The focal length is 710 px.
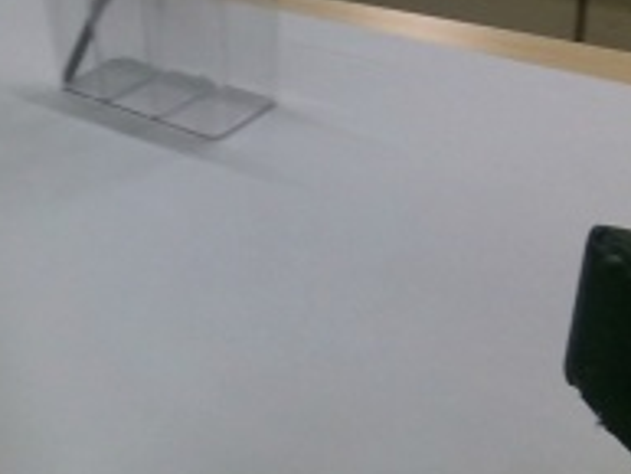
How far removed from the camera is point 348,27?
49.2 centimetres

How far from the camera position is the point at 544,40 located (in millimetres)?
528

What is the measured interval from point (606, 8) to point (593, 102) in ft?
3.858

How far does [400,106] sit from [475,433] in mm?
215

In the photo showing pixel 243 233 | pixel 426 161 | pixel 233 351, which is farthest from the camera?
pixel 426 161

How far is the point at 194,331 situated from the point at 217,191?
3.61 inches

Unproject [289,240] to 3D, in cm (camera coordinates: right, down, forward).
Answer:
(-1.2, 0.1, 29.6)

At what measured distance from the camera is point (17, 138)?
36.1 centimetres

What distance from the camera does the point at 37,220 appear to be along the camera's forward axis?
30.2 cm

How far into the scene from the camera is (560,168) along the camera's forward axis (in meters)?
0.347

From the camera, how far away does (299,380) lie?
0.235 meters

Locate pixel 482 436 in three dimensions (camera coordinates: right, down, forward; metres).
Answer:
(0.047, 0.058, 0.222)

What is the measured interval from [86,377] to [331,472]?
0.281 feet

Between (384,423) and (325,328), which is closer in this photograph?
(384,423)

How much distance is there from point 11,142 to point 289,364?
0.214 meters

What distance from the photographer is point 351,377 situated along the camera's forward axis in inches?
9.36

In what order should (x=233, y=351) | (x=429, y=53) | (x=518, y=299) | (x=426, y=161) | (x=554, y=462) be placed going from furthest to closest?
(x=429, y=53) → (x=426, y=161) → (x=518, y=299) → (x=233, y=351) → (x=554, y=462)

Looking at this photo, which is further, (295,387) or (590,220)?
(590,220)

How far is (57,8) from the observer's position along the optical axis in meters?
0.375

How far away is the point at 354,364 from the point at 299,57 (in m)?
0.260

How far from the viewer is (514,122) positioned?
38.2 cm

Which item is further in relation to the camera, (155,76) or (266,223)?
(155,76)

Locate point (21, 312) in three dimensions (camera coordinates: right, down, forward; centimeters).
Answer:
(-11.1, 2.9, 25.4)
